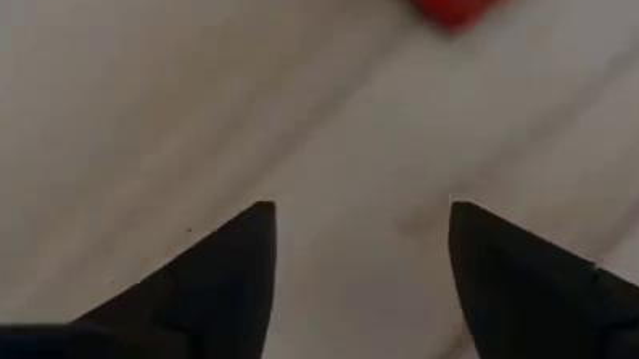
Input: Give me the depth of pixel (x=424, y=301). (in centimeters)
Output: 13.2 centimeters
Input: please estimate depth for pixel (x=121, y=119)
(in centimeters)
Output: 13.4 centimeters
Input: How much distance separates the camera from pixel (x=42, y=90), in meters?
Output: 0.135 meters
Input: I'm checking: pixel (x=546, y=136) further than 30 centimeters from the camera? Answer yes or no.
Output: no
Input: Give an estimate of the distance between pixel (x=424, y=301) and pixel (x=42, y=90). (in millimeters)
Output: 112 millimeters
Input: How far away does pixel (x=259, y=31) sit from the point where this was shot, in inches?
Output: 5.2 inches
